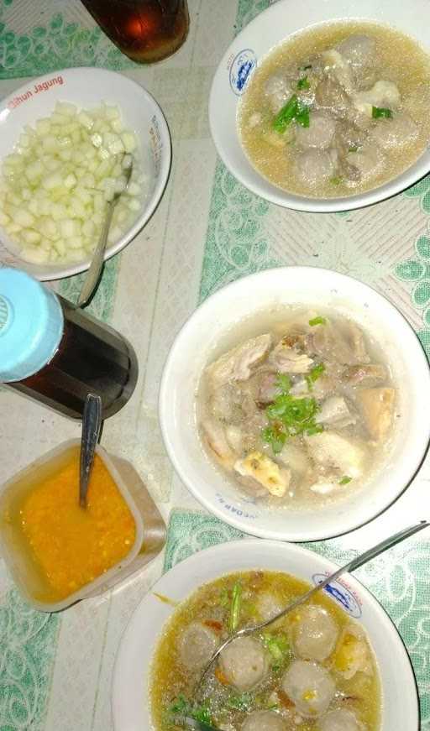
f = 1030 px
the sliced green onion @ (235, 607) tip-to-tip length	33 millimetres
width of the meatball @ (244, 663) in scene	34 millimetres
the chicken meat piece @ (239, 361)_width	21 millimetres
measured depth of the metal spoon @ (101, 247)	726 millimetres
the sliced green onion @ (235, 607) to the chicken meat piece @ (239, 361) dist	162 millimetres
